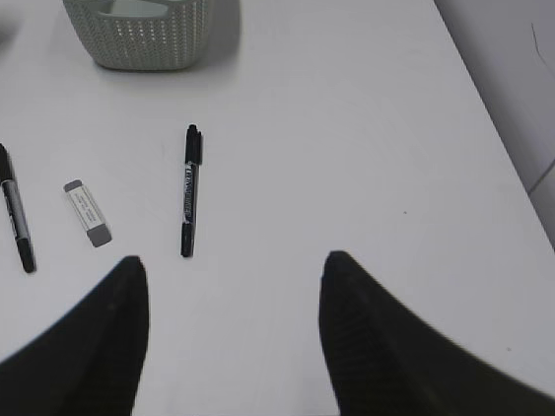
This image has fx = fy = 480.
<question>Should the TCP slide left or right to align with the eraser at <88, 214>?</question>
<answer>Left</answer>
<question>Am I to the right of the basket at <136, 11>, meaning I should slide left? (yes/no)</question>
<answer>Yes</answer>
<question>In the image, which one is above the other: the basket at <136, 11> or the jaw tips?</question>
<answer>The basket at <136, 11></answer>
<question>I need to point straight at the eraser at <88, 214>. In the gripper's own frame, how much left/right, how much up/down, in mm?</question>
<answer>Left: 115 millimetres, down: 105 millimetres</answer>
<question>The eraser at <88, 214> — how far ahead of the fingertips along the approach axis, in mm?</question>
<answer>248 millimetres</answer>
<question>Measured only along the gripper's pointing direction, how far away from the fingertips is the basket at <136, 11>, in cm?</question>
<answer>39.6 centimetres</answer>
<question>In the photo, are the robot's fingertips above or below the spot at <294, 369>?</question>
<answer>Above</answer>
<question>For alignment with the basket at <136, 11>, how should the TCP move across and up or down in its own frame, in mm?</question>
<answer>Left: 88 millimetres, up: 36 millimetres</answer>
